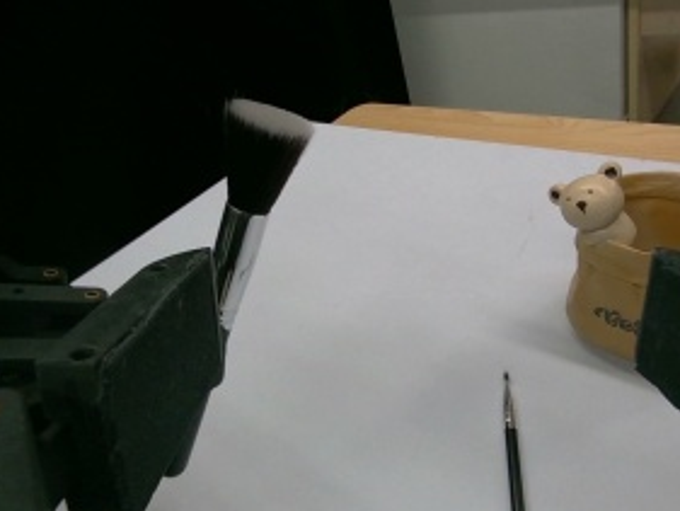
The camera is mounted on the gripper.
If I'm looking through this camera, how far away is point x=429, y=253?
38.7 cm.
I need the actual distance from point x=400, y=441 to point x=286, y=173, not the on-screen one.
It comes to 17.2 cm.
What's the distance to point x=100, y=483 from the camera position?
6.8 cm, roughly.
